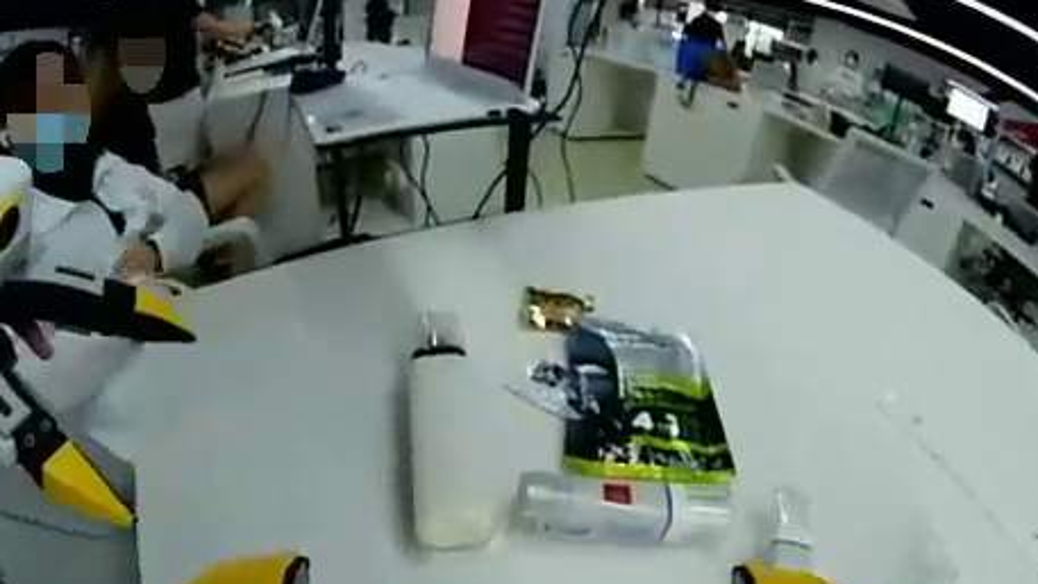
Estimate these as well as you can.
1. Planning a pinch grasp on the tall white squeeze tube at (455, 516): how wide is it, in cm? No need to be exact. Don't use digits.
four centimetres
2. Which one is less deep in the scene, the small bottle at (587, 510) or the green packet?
the small bottle
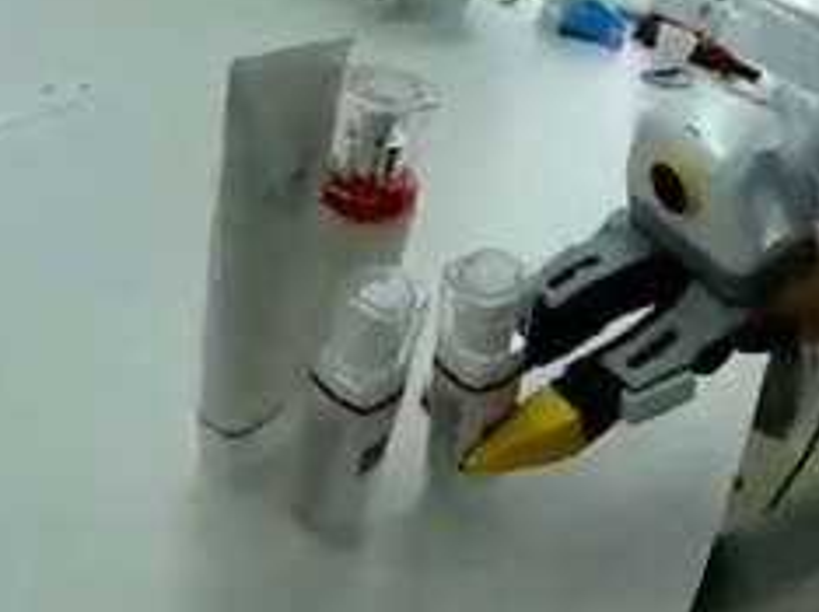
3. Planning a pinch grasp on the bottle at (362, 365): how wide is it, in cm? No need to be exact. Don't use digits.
three centimetres
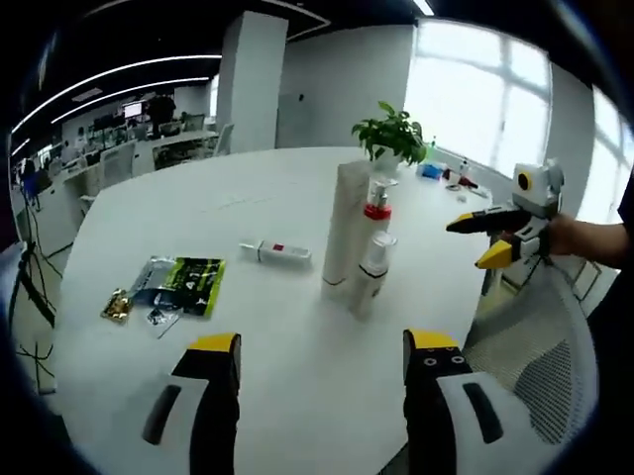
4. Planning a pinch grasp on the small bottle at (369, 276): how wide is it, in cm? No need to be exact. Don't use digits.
three centimetres
